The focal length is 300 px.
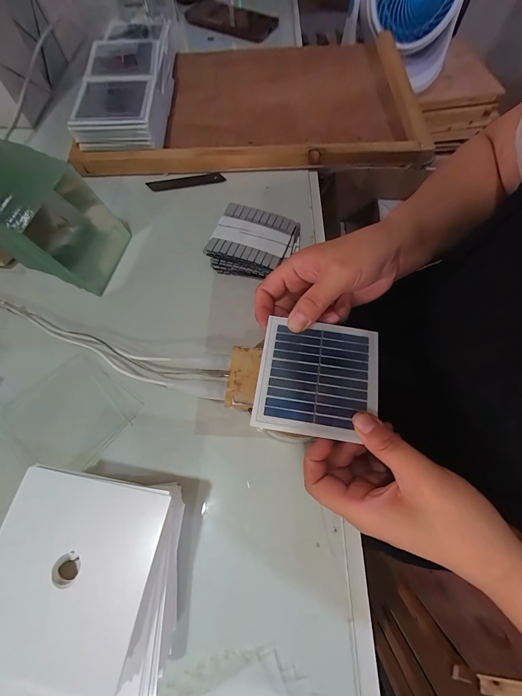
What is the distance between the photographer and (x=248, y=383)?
0.239 m

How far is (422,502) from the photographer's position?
0.182 meters

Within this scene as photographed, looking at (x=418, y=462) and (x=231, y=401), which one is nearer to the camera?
(x=418, y=462)

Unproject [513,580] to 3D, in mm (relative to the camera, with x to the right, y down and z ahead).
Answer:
(142, 131, 167)

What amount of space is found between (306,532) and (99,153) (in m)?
0.494

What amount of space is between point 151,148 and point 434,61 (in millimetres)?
717

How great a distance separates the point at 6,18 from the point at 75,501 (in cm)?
61.7

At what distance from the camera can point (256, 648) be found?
21.0cm

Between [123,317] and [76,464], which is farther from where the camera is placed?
[123,317]

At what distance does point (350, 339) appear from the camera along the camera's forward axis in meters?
0.253

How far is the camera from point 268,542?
0.779 ft

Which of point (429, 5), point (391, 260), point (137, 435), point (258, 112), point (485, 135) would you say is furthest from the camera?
point (429, 5)

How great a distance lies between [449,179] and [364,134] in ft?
0.676

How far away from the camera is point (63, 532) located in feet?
0.603

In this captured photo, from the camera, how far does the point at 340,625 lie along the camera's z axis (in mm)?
218

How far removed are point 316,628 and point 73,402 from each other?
277 millimetres

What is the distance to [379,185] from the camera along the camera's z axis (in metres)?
0.920

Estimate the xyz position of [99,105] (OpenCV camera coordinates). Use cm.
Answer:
(-22.8, -34.2, 41.8)

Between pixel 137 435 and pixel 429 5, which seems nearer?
pixel 137 435

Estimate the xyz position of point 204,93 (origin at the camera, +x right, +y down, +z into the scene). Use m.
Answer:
(-0.088, -0.398, 0.463)

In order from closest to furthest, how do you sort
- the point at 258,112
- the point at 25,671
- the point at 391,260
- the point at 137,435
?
the point at 25,671 → the point at 391,260 → the point at 137,435 → the point at 258,112

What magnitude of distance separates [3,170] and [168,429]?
1.031ft

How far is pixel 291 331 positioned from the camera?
0.832 feet
